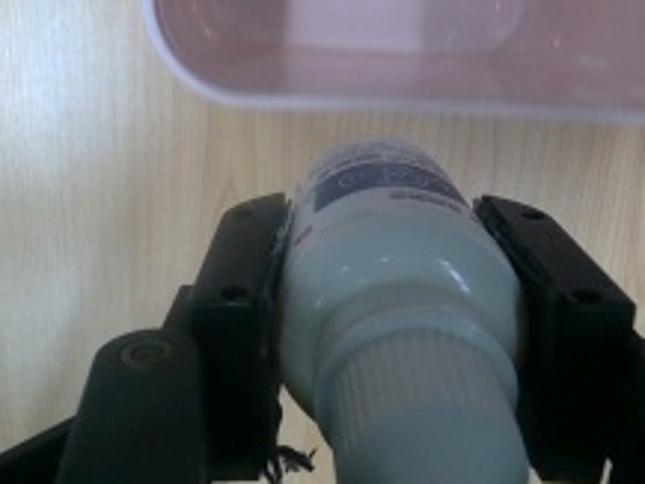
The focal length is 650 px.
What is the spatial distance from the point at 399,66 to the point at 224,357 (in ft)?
0.771

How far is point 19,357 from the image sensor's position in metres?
0.320

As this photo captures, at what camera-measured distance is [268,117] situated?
11.42 inches

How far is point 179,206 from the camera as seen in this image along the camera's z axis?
30.1cm

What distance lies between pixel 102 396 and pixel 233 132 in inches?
9.30

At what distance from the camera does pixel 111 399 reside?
2.53 inches

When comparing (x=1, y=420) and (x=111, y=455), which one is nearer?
(x=111, y=455)

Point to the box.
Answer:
(447, 90)

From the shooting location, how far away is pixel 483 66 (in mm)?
289

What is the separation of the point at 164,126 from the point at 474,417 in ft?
0.816

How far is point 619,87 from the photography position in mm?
205

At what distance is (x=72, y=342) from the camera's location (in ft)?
1.051

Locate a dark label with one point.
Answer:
(381, 179)

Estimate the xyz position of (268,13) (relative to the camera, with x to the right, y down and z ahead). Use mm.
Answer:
(-23, -98, 272)

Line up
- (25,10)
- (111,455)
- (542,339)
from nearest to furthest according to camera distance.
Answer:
(111,455)
(542,339)
(25,10)

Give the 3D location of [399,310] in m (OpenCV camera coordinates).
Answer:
(0.009, 0.008, 0.072)

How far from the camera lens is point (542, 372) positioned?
79 millimetres

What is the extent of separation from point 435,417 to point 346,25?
243mm

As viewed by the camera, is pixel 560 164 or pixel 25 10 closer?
pixel 25 10
